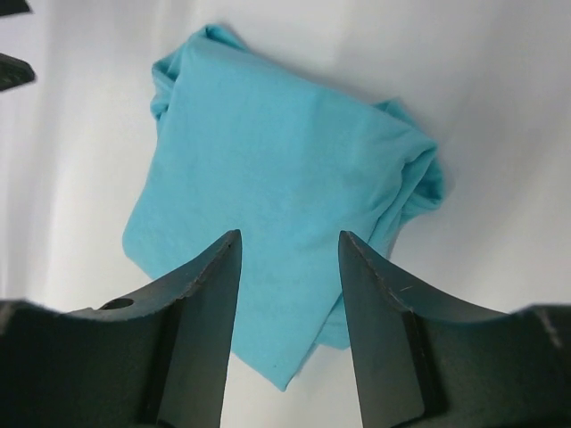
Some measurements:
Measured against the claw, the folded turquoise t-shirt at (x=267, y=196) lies left.
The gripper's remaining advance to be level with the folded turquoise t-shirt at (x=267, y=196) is 3.9 inches.
